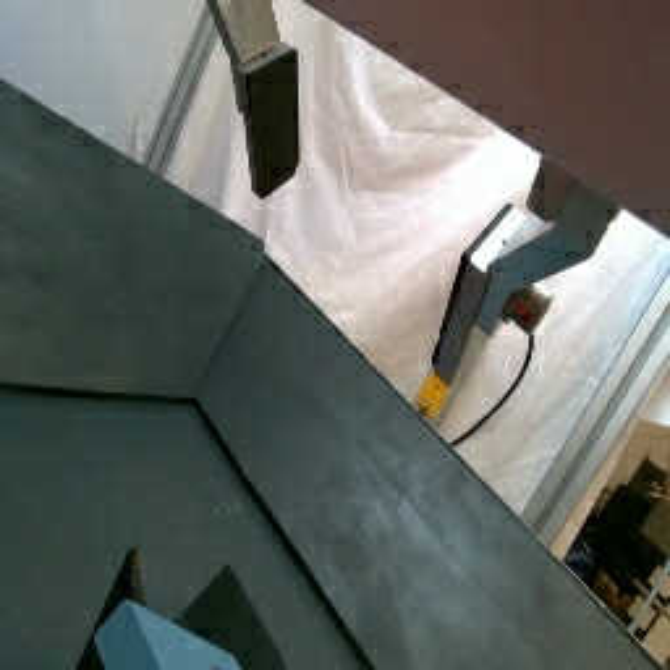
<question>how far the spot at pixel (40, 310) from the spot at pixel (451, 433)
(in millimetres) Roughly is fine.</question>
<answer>513 mm</answer>
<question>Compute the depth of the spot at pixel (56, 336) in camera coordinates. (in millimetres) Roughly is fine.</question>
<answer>384 mm</answer>
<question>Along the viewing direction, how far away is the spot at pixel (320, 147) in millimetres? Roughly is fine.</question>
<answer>791 mm</answer>
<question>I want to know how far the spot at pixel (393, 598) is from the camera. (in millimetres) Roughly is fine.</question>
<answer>405 mm</answer>
